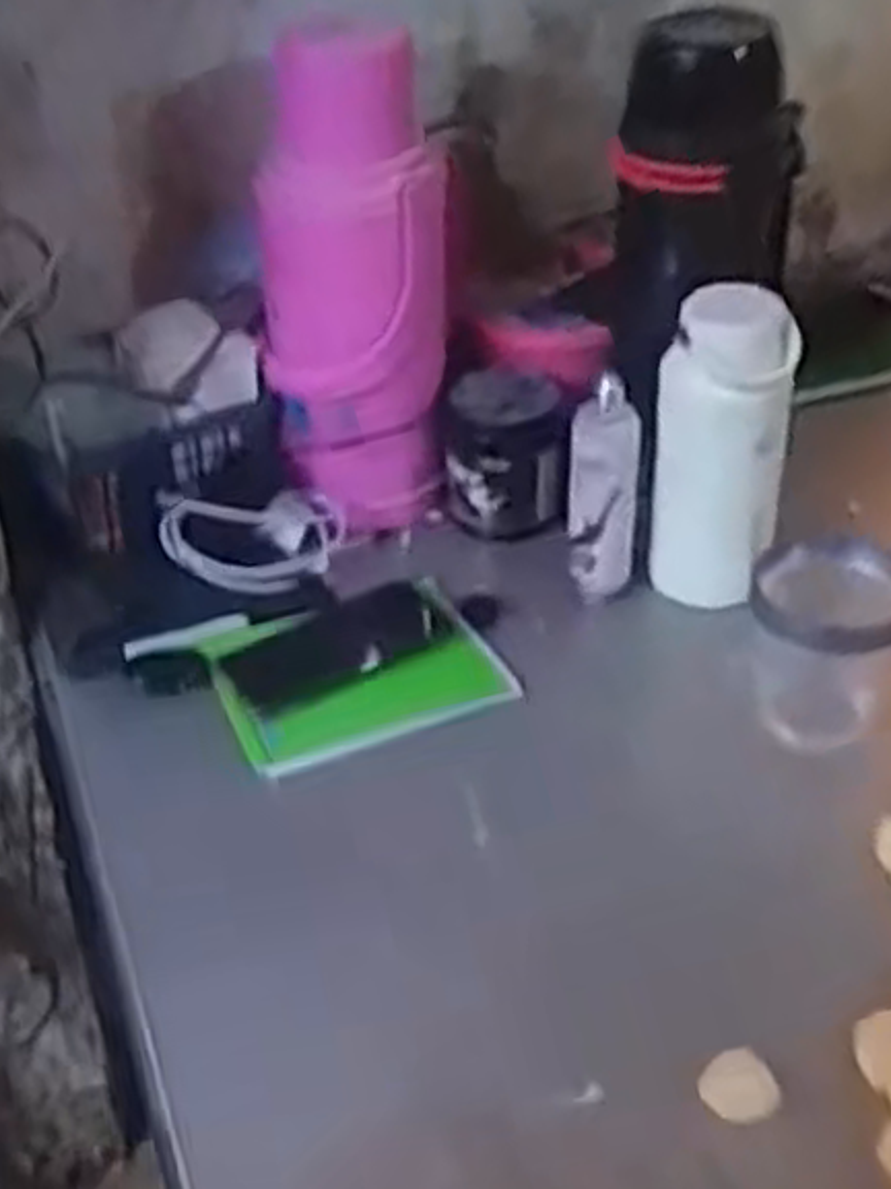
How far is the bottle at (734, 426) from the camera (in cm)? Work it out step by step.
Edges: (742, 283), (694, 608)
Real size ≈ 24.2 cm
Size in pixels = √((742 − 694)² + (608 − 283)²) = 329 px
Focal length ≈ 1450 px
Depth = focal length × real size ÷ size in pixels = 1450 × 24.2 ÷ 329 = 106.7 cm
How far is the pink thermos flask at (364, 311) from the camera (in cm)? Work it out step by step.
Edges: (347, 25), (357, 535)
Real size ≈ 41.3 cm
Size in pixels = √((357 − 347)² + (535 − 25)²) = 510 px
Depth = focal length × real size ÷ size in pixels = 1450 × 41.3 ÷ 510 = 117.4 cm
